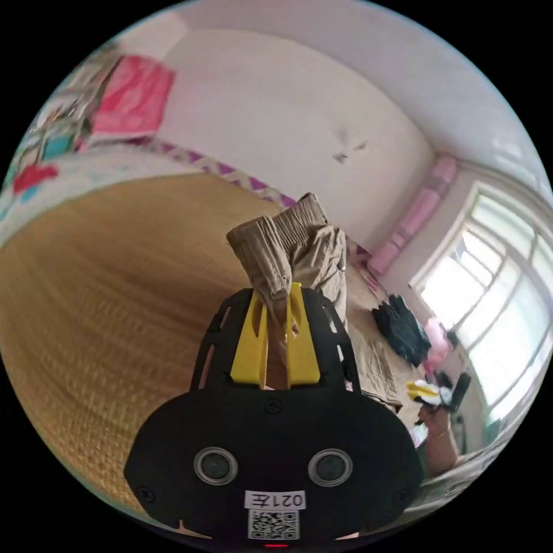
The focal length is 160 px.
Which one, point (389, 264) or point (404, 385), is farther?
point (389, 264)

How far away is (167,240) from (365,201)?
2.806 metres

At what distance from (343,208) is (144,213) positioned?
2.619 metres

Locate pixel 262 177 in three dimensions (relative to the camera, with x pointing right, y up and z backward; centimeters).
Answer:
(-21.5, 149.5, -205.5)

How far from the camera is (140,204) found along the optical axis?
58.5cm

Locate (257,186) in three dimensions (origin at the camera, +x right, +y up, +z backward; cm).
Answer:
(-30.1, 138.6, -211.8)

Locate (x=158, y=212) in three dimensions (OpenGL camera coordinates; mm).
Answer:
(-584, 338, -625)

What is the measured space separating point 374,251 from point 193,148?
11.739ft

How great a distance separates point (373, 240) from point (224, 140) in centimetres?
297.2

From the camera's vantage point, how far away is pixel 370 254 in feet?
9.487

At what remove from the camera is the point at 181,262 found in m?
0.502

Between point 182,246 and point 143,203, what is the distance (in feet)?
1.394

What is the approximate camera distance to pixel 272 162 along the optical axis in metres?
1.924

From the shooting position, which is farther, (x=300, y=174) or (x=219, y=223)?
(x=300, y=174)

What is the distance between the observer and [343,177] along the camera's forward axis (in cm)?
205.2

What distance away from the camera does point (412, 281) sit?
6.818 feet

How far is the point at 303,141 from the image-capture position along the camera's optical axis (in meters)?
1.734

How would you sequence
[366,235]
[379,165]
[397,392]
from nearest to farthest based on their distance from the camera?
1. [397,392]
2. [379,165]
3. [366,235]

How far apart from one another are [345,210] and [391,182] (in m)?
0.994

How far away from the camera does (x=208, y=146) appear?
168.7 centimetres

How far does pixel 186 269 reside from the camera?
19.36 inches

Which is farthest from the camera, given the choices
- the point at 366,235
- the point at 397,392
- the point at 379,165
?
the point at 366,235

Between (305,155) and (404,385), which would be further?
(305,155)
